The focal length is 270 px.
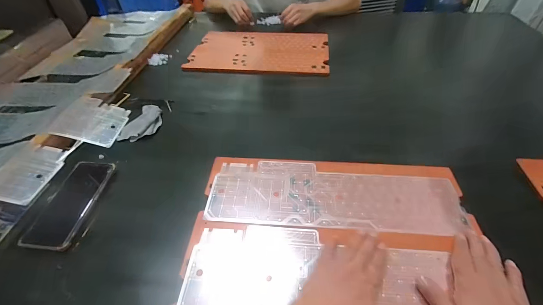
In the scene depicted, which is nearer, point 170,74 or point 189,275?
point 189,275

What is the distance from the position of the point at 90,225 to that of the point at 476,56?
2585 millimetres

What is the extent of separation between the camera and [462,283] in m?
0.333

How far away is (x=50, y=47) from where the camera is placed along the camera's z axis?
101.6 cm

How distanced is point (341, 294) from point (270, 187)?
20.2cm

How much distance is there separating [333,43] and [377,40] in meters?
1.321

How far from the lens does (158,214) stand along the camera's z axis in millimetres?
458

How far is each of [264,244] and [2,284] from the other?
37.1cm

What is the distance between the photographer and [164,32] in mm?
931

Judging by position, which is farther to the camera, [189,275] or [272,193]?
[272,193]

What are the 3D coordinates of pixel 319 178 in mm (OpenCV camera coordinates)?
(85, 47, 475)

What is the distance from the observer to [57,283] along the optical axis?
372 mm

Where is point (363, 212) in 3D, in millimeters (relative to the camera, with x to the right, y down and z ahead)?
(147, 96, 424)

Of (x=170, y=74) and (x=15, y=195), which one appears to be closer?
(x=15, y=195)

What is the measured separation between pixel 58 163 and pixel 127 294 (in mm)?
294

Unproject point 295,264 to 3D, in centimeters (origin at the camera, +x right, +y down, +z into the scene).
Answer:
(3.3, 15.6, 37.0)

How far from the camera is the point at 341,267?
1.146ft

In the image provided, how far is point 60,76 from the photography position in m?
0.804

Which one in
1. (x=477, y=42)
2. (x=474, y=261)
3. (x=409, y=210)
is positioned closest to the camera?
(x=474, y=261)

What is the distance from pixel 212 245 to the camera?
15.48 inches

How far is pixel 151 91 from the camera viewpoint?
718 mm

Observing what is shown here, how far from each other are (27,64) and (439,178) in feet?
4.258

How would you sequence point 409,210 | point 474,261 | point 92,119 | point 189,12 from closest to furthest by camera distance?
point 474,261, point 409,210, point 92,119, point 189,12
